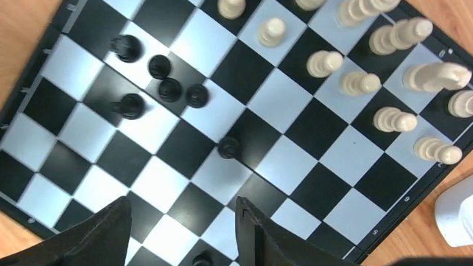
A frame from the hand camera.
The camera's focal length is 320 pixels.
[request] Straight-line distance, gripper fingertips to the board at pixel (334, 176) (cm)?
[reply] It measures 12.6 cm.
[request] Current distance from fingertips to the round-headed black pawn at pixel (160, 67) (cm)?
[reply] That's about 9.8 cm.
